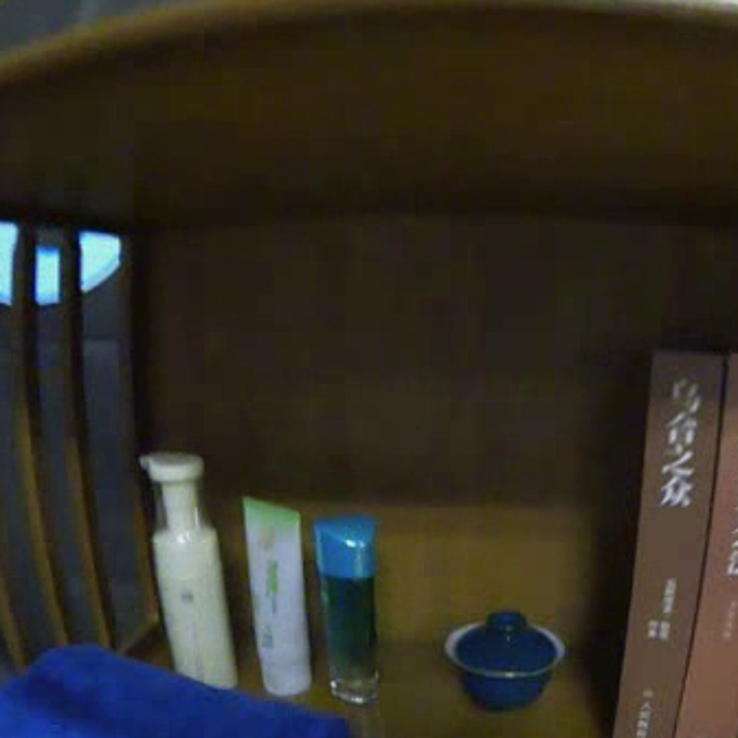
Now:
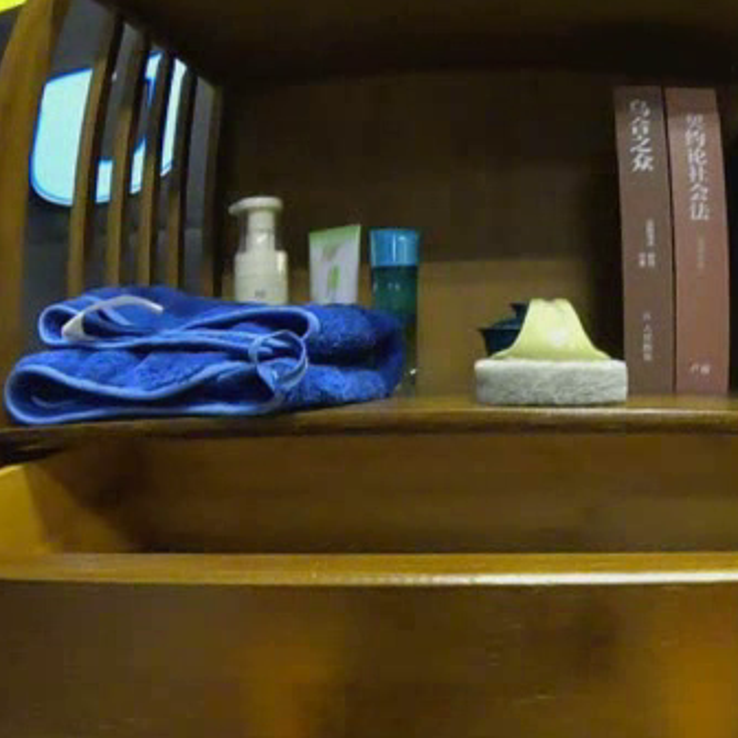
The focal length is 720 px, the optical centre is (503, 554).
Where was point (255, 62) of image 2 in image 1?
[163, 219]
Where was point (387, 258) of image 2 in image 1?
[337, 565]
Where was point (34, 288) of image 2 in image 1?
out of view
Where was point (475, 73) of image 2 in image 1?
[465, 230]
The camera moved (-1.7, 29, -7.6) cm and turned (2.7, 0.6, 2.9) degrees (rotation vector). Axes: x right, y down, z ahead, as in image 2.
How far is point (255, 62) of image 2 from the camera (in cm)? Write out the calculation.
Match in image 1: (163, 219)
Lens distortion: too large to triangulate
Depth by eye ≈ 47.7 cm
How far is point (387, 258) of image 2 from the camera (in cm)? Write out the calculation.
Match in image 1: (337, 565)
Lens distortion: too large to triangulate
Depth by eye ≈ 49.9 cm
